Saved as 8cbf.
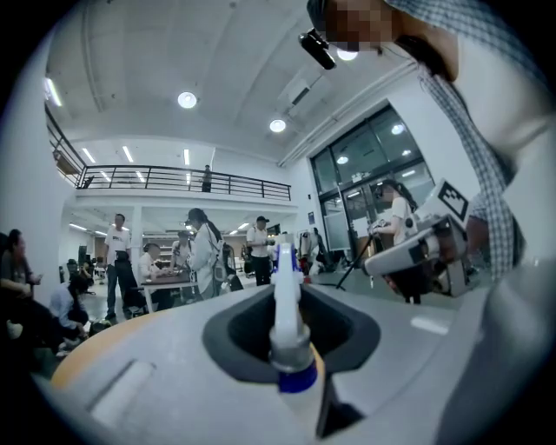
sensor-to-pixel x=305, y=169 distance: 12.6ft.
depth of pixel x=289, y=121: 10.6ft.
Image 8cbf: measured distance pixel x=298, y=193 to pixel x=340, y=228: 5.6ft.
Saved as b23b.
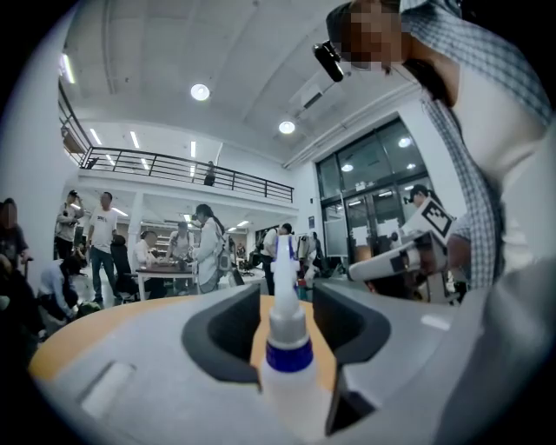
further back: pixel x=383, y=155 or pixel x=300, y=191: Pixel x=300, y=191.
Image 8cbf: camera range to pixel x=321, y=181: 12.2ft.
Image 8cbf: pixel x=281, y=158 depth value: 14.0ft.
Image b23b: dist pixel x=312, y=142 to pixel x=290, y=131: 2.2ft.
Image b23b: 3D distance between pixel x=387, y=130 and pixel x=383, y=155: 2.1ft.
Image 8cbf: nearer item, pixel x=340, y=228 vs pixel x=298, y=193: Pixel x=340, y=228.
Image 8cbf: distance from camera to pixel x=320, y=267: 10.5ft.
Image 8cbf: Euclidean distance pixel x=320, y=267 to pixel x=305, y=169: 9.4ft.
